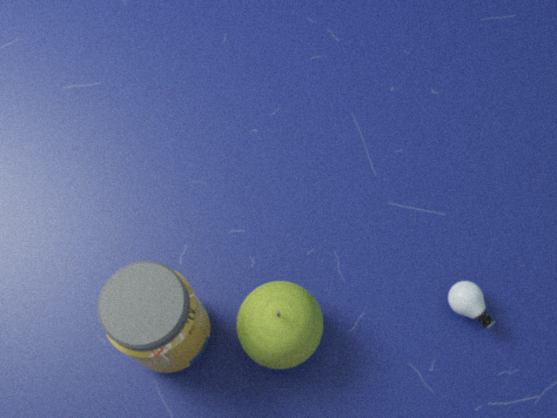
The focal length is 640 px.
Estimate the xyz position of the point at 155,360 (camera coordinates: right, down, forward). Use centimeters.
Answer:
(-8.2, 10.1, 43.3)

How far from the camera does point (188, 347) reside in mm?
444

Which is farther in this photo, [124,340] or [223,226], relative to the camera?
[223,226]

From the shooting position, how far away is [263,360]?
44.9 cm

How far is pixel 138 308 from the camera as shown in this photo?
1.344 ft

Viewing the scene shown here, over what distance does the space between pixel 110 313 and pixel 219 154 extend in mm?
193

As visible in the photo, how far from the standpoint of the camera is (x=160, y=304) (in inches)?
16.15

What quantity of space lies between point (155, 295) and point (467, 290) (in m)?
0.229

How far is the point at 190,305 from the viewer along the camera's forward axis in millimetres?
422

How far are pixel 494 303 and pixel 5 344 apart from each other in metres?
0.379

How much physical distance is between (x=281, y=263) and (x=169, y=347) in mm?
131

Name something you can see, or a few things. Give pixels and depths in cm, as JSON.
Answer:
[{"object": "jar", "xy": [153, 316], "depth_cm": 40.8}, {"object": "bulb", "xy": [469, 302], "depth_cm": 47.4}]

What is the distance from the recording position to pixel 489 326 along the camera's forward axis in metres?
0.473

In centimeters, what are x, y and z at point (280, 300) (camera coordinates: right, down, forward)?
(0.2, 6.3, 44.8)

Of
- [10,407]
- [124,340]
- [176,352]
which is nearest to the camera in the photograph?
[124,340]

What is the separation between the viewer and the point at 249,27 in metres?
0.605

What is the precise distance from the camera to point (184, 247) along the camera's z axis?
52.5cm

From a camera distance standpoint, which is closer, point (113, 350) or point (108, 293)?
point (108, 293)
